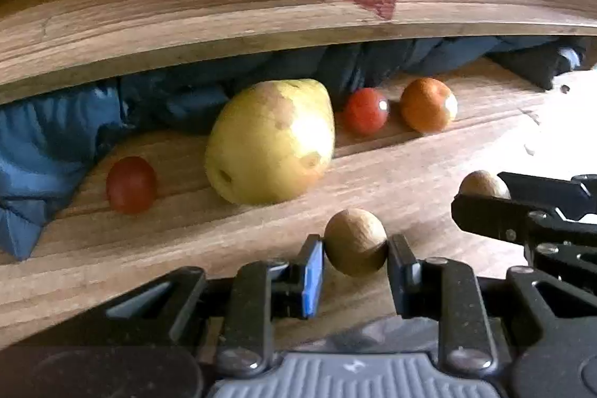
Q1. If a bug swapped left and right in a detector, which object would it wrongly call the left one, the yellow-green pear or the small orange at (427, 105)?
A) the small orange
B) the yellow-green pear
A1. A) the small orange

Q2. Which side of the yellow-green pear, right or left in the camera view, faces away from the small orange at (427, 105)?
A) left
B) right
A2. A) left

